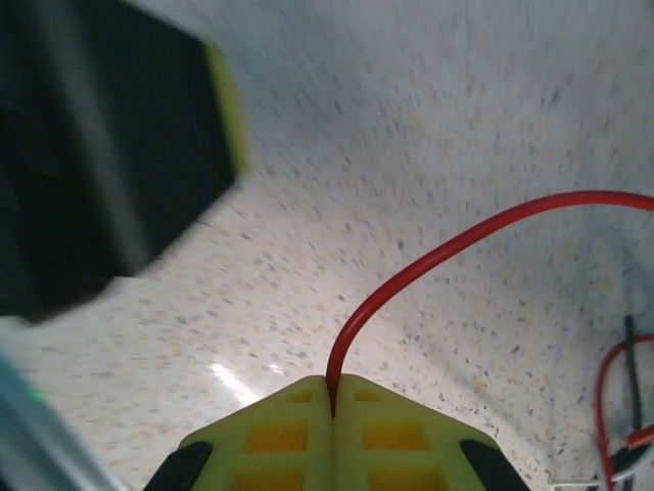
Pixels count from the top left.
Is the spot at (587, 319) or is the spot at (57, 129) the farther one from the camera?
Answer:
The spot at (587, 319)
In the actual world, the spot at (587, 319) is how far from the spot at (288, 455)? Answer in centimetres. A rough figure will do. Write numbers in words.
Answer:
Eighteen centimetres
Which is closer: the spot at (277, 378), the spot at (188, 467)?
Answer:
The spot at (188, 467)
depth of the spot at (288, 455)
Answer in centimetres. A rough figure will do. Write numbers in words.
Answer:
Six centimetres
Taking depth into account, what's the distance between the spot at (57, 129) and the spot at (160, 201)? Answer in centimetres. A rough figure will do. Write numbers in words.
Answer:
Two centimetres
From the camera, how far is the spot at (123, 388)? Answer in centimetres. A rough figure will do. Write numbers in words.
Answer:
Twenty-two centimetres
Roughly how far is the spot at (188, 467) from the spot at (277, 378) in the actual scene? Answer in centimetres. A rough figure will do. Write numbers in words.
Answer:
Fifteen centimetres
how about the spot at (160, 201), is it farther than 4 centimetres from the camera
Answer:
Yes
